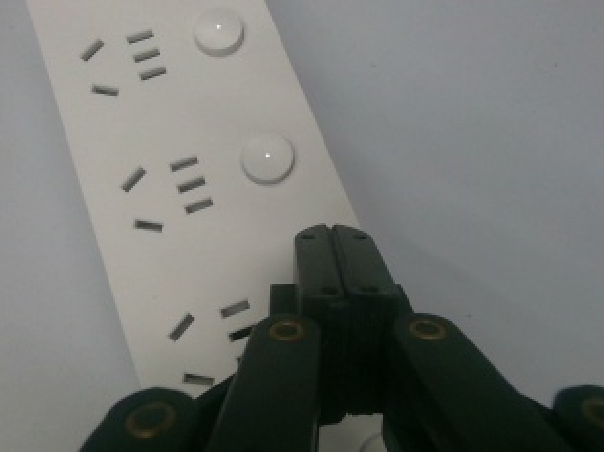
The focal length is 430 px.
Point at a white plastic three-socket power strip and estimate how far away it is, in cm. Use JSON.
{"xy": [206, 171], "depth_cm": 11.4}
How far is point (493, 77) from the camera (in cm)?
15.8
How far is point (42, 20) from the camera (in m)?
0.122
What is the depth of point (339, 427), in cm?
8.6
